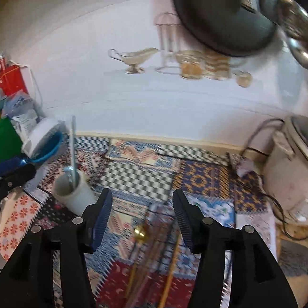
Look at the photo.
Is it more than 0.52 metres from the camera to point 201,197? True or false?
false
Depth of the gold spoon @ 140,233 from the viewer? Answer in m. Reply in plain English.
Close to 0.29 metres.
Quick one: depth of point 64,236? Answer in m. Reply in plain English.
Depth: 0.06 metres.
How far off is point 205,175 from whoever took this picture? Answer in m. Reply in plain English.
The camera is 0.40 metres from point 205,175.
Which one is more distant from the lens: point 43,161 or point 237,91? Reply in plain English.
Point 43,161, by depth.
